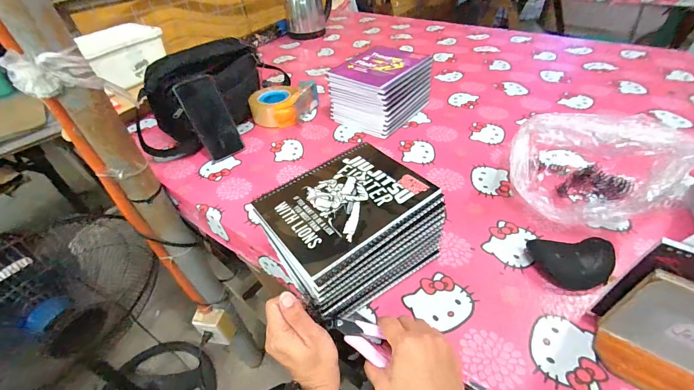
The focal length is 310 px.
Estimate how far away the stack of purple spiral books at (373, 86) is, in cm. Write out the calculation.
Edges: (328, 92), (430, 92)
Real size across the view ≈ 24.0 cm
Size in the image = 430 − 328 = 102 px
Distance = focal length × real size / size in the image = 310 × 24.0 / 102 = 72.9 cm
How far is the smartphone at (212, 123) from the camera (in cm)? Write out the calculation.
Edges: (190, 78), (229, 156)
Real size across the view ≈ 18.3 cm
Size in the image = √((229 − 190)² + (156 − 78)²) = 87 px
Distance = focal length × real size / size in the image = 310 × 18.3 / 87 = 65.2 cm
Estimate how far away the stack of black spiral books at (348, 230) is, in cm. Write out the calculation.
Edges: (290, 278), (440, 188)
Real size across the view ≈ 23.7 cm
Size in the image = √((440 − 290)² + (278 − 188)²) = 175 px
Distance = focal length × real size / size in the image = 310 × 23.7 / 175 = 42.0 cm
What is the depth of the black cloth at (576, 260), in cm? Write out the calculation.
Edges: (527, 256), (615, 253)
Real size across the view ≈ 11.9 cm
Size in the image = √((615 − 527)² + (256 − 253)²) = 88 px
Distance = focal length × real size / size in the image = 310 × 11.9 / 88 = 41.9 cm
